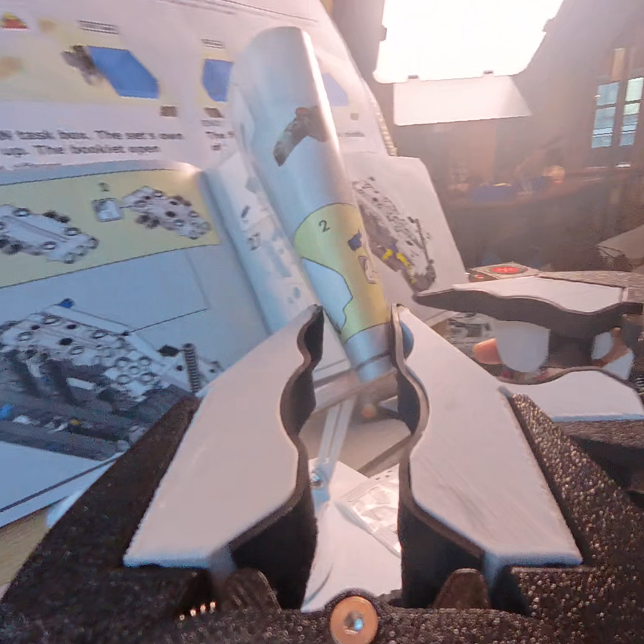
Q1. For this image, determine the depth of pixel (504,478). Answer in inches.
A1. 2.8

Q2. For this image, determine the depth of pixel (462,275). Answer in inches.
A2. 13.3

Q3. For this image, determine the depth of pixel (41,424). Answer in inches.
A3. 6.6

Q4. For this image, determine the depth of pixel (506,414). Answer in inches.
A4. 3.3

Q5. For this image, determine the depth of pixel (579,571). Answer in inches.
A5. 2.2

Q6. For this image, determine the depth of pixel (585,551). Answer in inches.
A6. 2.3

